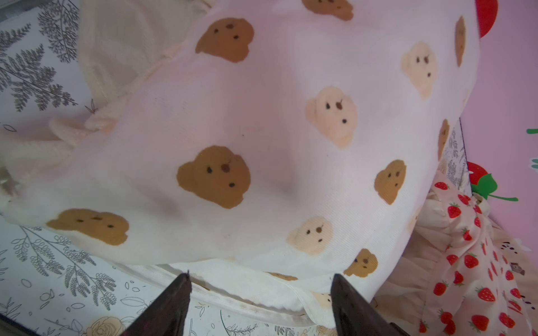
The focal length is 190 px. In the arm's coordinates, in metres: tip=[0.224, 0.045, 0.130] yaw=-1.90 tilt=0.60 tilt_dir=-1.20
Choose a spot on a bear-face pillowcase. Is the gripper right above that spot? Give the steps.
Bear-face pillowcase: pixel (262, 131)
Spot straight below the gripper: (212, 213)
Gap right in the image: about 0.010 m
Gap up in the image: about 0.071 m
Image right, in the arm's axes = (cos(yaw), sin(yaw)) = (cos(-1.90), sin(-1.90)) = (-0.323, -0.946)
Image up, in the arm's axes = (-sin(yaw), cos(yaw)) = (0.946, -0.323)
Move = gap right * image right + gap up * image up = 0.010 * (-0.323, -0.946) + 0.071 * (0.946, -0.323) = (0.064, -0.032) m
New position = tip + move = (0.224, 0.045) + (0.064, -0.032) = (0.288, 0.013) m
Distance to move = sqrt(0.064^2 + (-0.032)^2) = 0.072 m
Lined up (within 0.02 m)? 0.072 >= 0.02, so no
